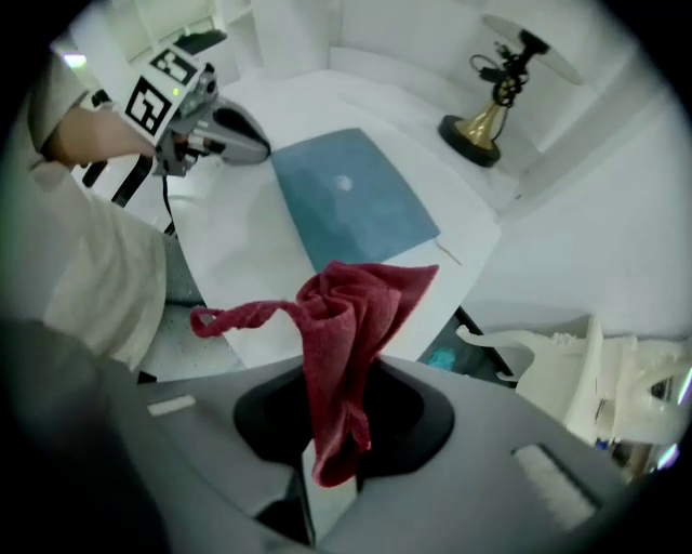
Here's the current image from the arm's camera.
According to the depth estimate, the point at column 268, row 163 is 18.2 centimetres from the camera.
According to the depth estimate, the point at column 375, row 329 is 9.2 centimetres from the camera.
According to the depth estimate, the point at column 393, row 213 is 17.5 centimetres from the camera.
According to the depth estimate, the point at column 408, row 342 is 15.3 centimetres from the camera.
